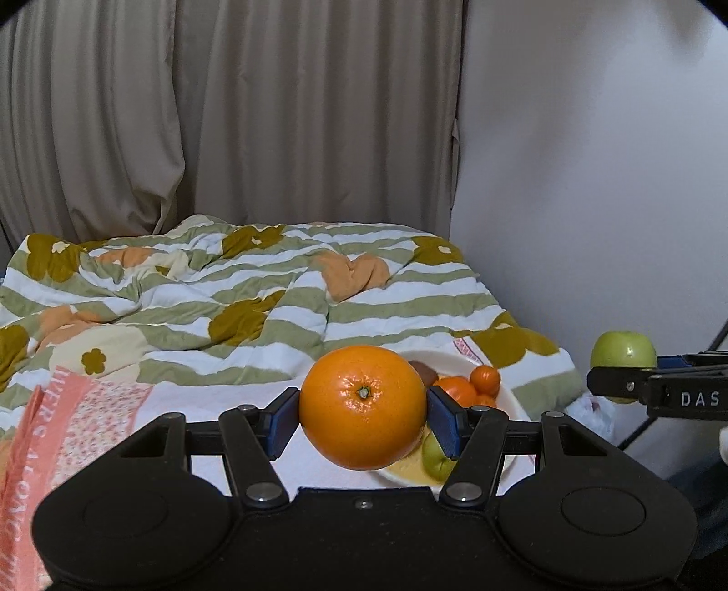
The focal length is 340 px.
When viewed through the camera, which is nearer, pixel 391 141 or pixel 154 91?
pixel 154 91

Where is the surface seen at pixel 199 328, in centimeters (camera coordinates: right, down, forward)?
(-38.8, 2.6, 73.8)

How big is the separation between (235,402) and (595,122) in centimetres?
97.4

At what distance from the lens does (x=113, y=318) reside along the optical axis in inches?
29.30

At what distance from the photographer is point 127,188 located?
1.037 m

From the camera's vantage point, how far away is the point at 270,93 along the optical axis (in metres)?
1.059

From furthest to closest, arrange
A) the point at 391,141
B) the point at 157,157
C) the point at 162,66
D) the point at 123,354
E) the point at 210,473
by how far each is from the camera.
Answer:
the point at 391,141 → the point at 157,157 → the point at 162,66 → the point at 123,354 → the point at 210,473

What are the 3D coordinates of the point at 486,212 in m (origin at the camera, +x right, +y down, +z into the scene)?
(0.453, -0.384, 1.156)

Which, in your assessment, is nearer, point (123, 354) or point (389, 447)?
point (389, 447)

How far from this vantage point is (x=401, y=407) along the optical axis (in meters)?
0.131

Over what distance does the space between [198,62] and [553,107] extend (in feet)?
4.062

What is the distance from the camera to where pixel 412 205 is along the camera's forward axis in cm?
150.4

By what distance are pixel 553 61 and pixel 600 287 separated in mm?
666

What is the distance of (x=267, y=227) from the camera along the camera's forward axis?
1266mm

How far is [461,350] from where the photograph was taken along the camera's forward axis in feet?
1.614

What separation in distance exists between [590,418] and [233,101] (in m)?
1.564

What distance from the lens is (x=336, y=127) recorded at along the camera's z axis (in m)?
1.208
